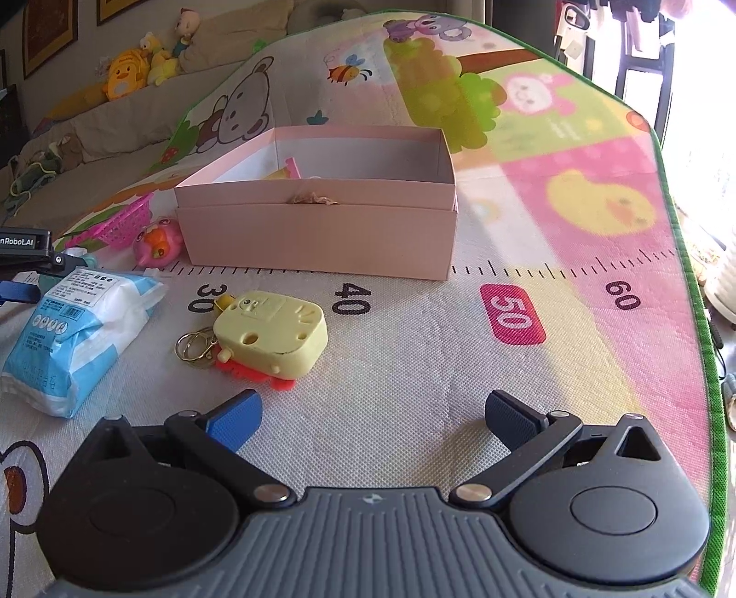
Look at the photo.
How far are the yellow keychain toy at (x=271, y=334) and the blue tissue pack at (x=78, y=330) from each other?

approximately 4.6in

How far are the pink box at (x=317, y=235) and point (x=197, y=332) from each other?

approximately 3.9in

How far are point (x=424, y=154) and point (x=207, y=465) from each other?

approximately 14.3in

How far are point (x=262, y=450) and point (x=600, y=228) from each other?

approximately 12.9in

